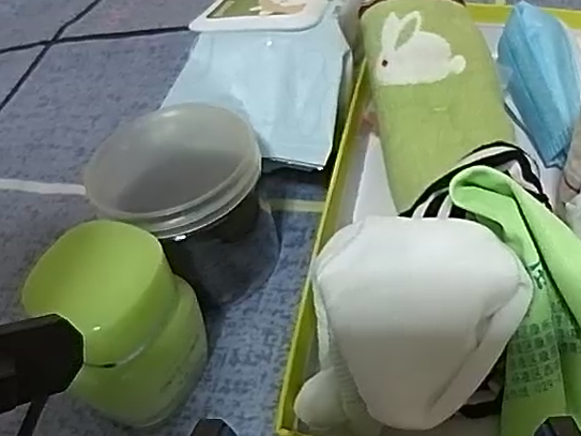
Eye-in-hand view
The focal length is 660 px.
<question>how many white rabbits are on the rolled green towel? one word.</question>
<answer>one</answer>
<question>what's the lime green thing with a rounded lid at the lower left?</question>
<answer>it looks like a small plastic jar or bottle with a lid.</answer>
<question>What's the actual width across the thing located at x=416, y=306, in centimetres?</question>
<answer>5.4 cm</answer>
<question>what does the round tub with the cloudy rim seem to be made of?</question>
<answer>it seems to be made of see-through plastic.</answer>
